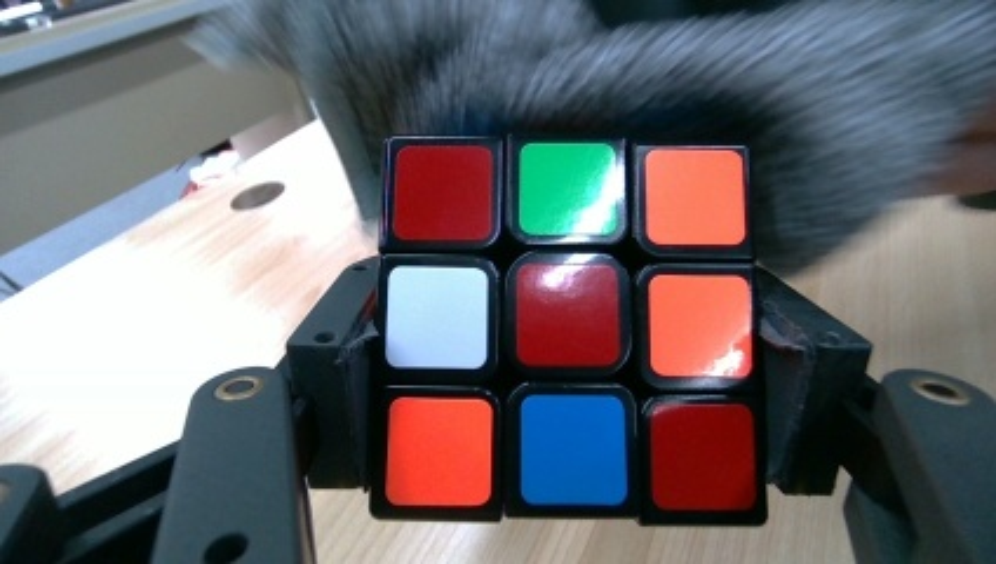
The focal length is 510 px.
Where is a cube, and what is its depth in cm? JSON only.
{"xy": [569, 327], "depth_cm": 8.1}
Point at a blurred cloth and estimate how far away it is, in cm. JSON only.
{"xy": [658, 81], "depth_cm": 9.3}
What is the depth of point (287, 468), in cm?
5.6
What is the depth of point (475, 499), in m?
0.08
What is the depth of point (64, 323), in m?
0.34
